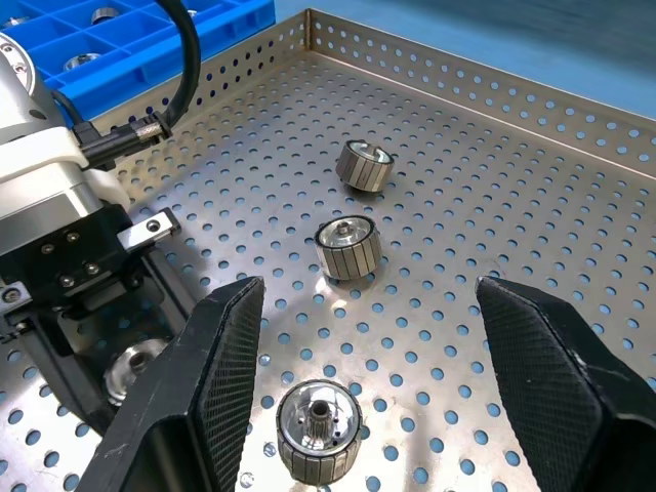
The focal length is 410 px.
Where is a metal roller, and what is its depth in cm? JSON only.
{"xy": [346, 241], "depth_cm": 22.4}
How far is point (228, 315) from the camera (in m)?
0.078
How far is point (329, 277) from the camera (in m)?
0.242
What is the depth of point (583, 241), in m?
0.261
